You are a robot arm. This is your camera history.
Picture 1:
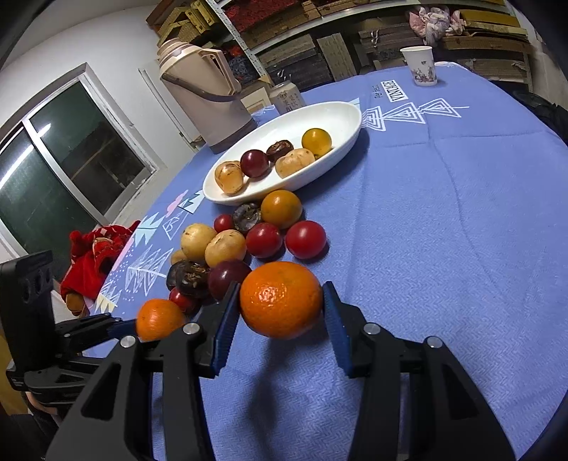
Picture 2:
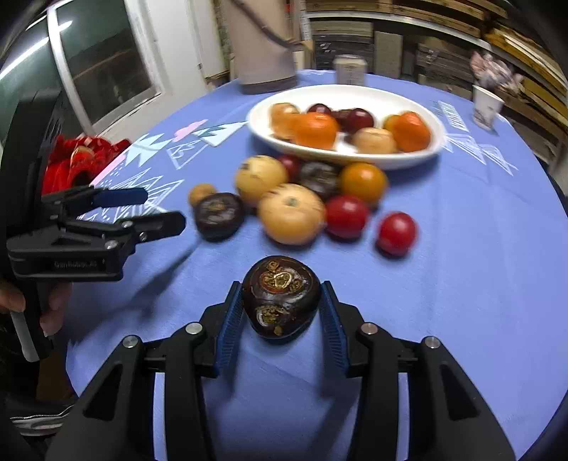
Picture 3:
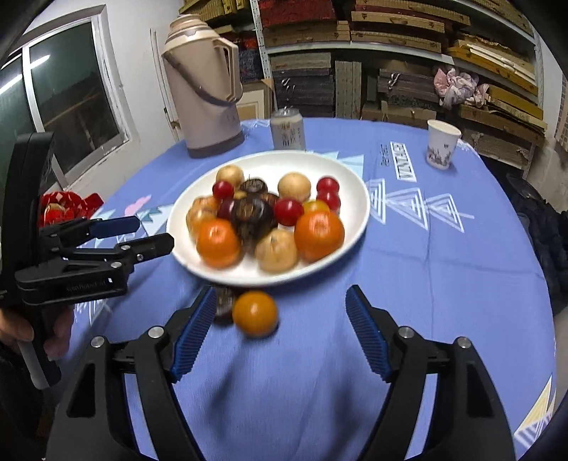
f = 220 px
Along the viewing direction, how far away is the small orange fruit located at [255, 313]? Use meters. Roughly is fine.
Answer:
0.16
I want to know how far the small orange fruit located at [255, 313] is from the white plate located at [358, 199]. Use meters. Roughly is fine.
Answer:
0.18
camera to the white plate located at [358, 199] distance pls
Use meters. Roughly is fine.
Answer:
0.25
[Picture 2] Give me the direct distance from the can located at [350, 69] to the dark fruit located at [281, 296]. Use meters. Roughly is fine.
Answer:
0.43
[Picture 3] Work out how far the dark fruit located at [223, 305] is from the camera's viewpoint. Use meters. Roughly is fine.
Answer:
0.18
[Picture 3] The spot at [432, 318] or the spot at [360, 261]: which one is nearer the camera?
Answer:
spot at [432, 318]
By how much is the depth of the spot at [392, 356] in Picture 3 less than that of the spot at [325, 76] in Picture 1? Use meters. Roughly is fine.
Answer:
1.06
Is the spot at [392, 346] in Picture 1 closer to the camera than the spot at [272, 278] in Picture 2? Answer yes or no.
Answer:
yes
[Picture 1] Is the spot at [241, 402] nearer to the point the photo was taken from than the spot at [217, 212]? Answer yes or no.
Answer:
yes
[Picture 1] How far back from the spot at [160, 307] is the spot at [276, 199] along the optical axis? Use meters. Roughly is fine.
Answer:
0.05
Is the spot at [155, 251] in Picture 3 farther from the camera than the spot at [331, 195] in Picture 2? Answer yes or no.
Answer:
no
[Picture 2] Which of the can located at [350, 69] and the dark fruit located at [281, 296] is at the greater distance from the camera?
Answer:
can
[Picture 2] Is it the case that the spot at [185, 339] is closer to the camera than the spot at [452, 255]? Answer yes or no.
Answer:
yes
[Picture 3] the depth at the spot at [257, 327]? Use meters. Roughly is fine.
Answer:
0.16
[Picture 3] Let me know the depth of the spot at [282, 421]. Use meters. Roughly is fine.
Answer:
0.12
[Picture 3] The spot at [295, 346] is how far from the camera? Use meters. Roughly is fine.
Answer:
0.17
